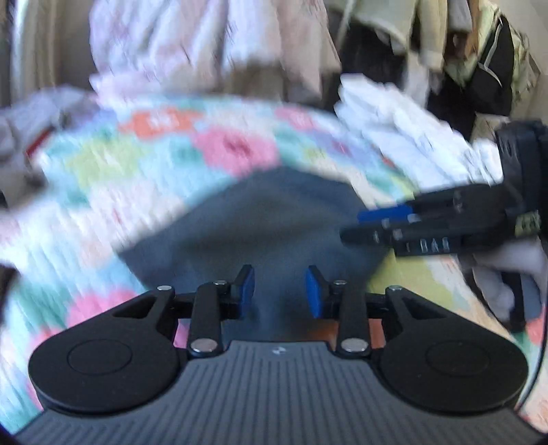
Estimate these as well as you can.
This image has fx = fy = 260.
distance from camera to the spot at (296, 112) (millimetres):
697
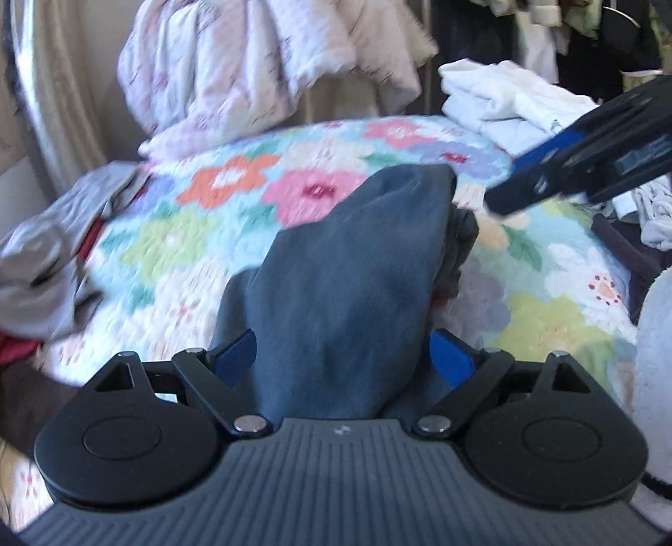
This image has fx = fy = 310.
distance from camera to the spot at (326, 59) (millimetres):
576
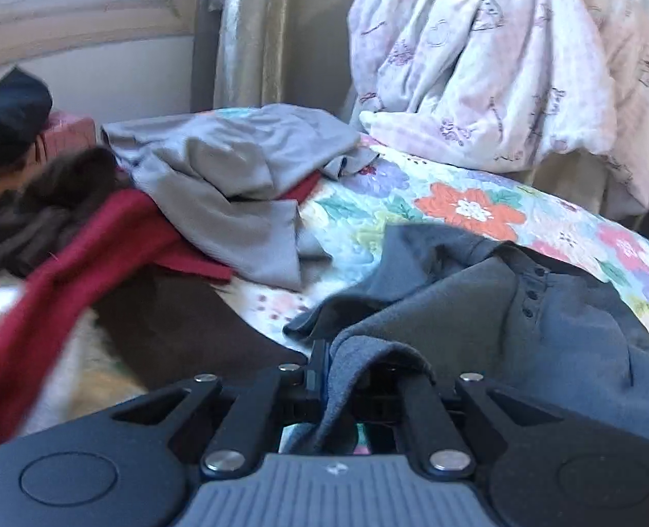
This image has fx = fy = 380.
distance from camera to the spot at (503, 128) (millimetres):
693
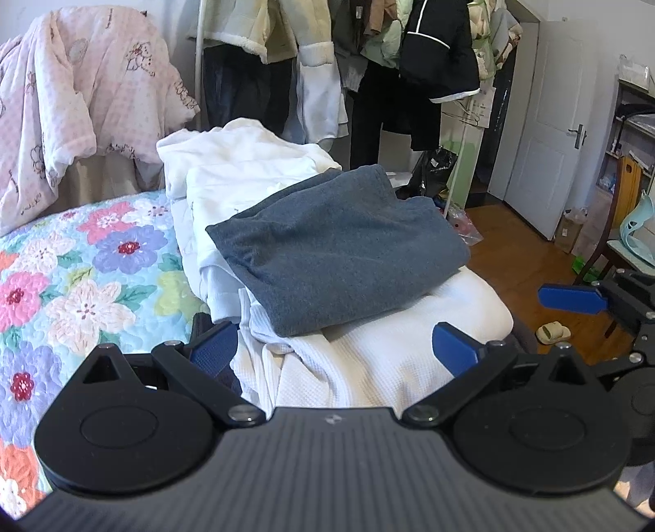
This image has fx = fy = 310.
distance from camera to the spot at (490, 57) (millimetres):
1194
